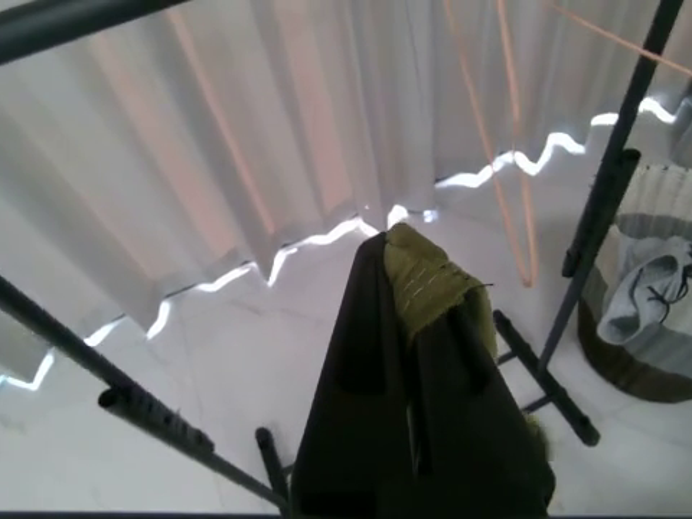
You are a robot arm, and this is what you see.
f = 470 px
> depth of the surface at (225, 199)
About 4.1 feet.
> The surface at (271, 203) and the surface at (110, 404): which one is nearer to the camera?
Should be the surface at (110, 404).
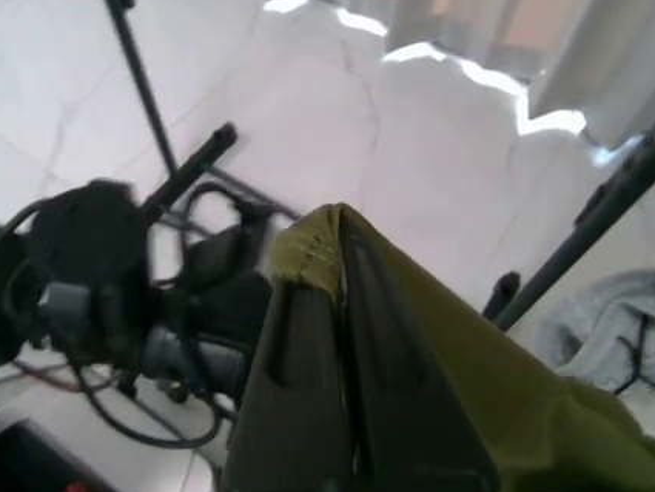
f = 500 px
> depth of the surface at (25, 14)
About 4.7 feet.
